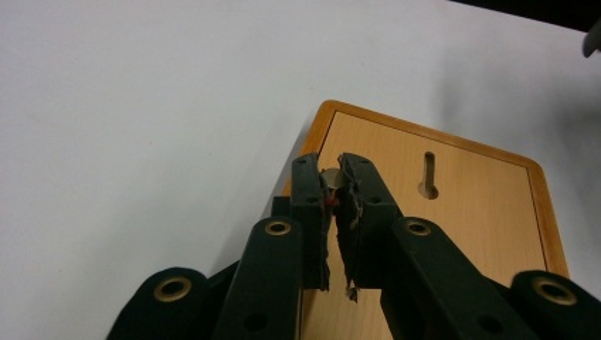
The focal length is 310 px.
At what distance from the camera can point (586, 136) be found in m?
0.21

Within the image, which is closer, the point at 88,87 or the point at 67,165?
the point at 67,165

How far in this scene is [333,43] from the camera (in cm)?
25.1

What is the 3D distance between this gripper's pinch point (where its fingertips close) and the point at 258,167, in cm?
6.3

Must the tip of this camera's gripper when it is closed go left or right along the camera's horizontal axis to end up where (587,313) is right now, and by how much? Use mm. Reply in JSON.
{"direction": "right", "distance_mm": 35}

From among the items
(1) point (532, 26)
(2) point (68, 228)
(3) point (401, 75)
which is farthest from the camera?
(1) point (532, 26)

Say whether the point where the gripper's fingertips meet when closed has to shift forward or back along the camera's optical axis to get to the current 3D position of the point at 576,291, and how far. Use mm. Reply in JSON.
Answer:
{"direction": "back", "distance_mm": 63}

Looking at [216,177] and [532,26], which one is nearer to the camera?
[216,177]

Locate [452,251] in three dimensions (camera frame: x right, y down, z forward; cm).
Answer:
(3.0, 1.6, 6.0)

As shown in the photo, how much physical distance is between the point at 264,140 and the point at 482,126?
0.15 meters

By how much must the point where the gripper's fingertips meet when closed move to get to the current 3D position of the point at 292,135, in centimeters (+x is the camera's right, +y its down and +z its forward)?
(-1.4, -2.8, 7.0)

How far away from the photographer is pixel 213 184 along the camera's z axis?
157mm

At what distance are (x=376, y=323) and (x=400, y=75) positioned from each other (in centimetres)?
18.7

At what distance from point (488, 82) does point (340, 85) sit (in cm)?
12.1

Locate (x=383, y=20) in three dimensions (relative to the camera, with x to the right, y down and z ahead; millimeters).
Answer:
(77, -139, 284)

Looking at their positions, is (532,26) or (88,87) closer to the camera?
(88,87)

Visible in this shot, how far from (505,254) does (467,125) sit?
106 millimetres

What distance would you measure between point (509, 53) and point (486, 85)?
0.07 metres

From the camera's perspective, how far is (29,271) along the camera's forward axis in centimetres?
12.3

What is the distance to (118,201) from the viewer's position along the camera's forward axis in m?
0.15

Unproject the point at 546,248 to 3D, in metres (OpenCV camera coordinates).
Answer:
(0.104, 0.033, 0.129)

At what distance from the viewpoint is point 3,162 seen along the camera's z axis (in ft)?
0.50

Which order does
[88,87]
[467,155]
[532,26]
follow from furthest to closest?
[532,26] > [88,87] > [467,155]

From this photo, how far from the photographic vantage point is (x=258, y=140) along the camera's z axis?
0.18 m

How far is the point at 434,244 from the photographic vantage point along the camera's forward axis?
6.2 centimetres

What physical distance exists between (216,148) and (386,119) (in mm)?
95

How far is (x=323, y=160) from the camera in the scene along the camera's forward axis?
5.60 inches
